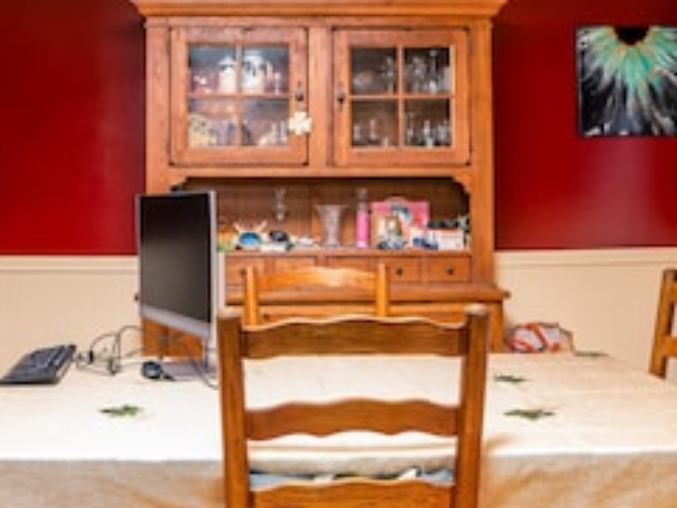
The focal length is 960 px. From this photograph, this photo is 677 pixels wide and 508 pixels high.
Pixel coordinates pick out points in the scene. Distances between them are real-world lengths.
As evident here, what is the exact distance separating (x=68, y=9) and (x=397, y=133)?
157cm

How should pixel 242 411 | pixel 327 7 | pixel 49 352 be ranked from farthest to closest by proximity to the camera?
1. pixel 327 7
2. pixel 49 352
3. pixel 242 411

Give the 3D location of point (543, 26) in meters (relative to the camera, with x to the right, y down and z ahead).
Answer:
(0.93, -1.04, 4.30)

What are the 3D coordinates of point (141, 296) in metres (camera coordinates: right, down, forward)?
(-0.61, 0.12, 2.99)

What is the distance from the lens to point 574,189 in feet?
14.4

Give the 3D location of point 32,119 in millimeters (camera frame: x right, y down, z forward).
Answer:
(-1364, -604, 4196)

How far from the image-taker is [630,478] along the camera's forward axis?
184 centimetres

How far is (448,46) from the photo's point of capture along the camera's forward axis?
391 cm

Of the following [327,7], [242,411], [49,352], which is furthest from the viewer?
[327,7]

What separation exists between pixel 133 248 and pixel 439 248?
1.34 metres

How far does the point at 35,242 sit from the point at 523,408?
275 centimetres

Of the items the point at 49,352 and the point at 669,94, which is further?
the point at 669,94

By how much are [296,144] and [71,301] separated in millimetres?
1247

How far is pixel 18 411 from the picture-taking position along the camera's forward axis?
2.11 metres

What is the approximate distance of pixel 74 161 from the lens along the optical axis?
421cm

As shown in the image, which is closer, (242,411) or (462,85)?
(242,411)

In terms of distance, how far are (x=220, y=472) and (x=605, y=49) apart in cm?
321

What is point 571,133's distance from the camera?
4.37 m

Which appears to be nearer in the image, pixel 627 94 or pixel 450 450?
pixel 450 450

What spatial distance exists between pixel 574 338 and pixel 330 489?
9.47 feet

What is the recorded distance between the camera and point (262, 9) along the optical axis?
3.80 metres

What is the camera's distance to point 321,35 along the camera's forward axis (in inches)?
152

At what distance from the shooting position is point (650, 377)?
2.50 metres
